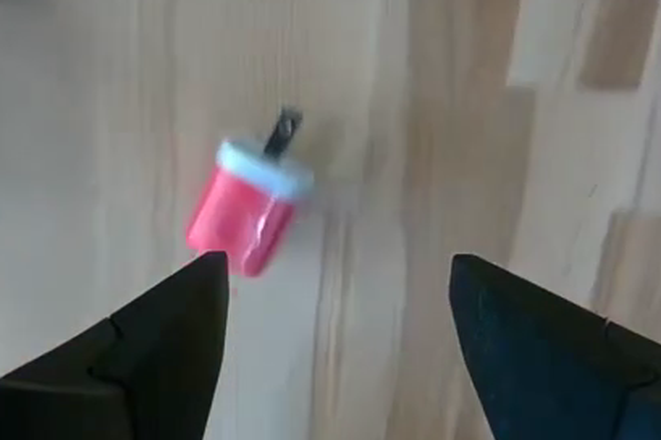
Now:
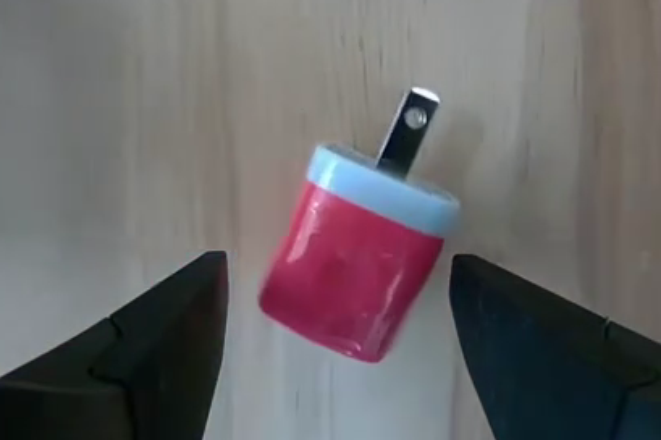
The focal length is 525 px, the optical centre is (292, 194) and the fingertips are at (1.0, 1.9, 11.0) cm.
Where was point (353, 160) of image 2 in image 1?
[244, 152]
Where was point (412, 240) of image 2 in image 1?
[279, 204]
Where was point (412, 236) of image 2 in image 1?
[279, 202]
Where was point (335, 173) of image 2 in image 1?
[232, 161]
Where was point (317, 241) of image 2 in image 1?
[220, 203]
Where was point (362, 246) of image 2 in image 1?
[248, 207]
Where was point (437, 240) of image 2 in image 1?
[292, 205]
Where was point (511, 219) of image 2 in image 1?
[360, 186]
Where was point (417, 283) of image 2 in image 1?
[281, 230]
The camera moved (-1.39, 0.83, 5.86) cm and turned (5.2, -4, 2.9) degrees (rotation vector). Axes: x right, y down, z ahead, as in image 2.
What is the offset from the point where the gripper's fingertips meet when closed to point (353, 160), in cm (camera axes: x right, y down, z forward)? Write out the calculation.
Same point in image 1: (244, 152)
Lens distortion: small
With the camera's turn undone = (244, 152) rotated by (-5.2, 4, -2.9) degrees = (280, 201)
Shift in x = 280 - 353 = -73 px
Pixels from centre = 280 - 292 = -12 px
Depth = (focal length * move right - pixels from centre * move ahead) / shift = (525 * (-1.39) - (-12) * 5.86) / (-73) = (-729.75 - (-70.32)) / (-73) = -659.43 / (-73) = 9.0 cm
Right of the camera = (x - centre x) * depth / focal length = (353 - 292) * 9.0 / 525 = 1.0 cm
Down from the camera = (y - centre y) * depth / focal length = (160 - 194) * 9.0 / 525 = -0.6 cm
From the fingertips = (right, down, depth) - fingertips = (1.0, -0.6, 9.0) - (1.0, 1.9, 11.0) = (0.0, -2.5, -2.0) cm
Between the fingers? no
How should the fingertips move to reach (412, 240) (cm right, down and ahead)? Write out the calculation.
Same point in image 1: (279, 204)
Lens distortion: small
With the camera's turn undone = (279, 204) rotated by (-5.2, 4, -2.9) degrees = (317, 252)
Shift in x = 317 - 412 = -95 px
Pixels from centre = 317 - 292 = 25 px
Depth = (focal length * move right - pixels from centre * move ahead) / shift = (525 * (-1.39) - 25 * 5.86) / (-95) = (-729.75 - 146.5) / (-95) = -876.25 / (-95) = 9.2 cm
Right of the camera = (x - centre x) * depth / focal length = (412 - 292) * 9.2 / 525 = 2.1 cm
Down from the camera = (y - centre y) * depth / focal length = (240 - 194) * 9.2 / 525 = 0.8 cm
From the fingertips = (right, down, depth) - fingertips = (2.1, 0.8, 9.2) - (1.0, 1.9, 11.0) = (1.1, -1.1, -1.8) cm
Between the fingers? maybe
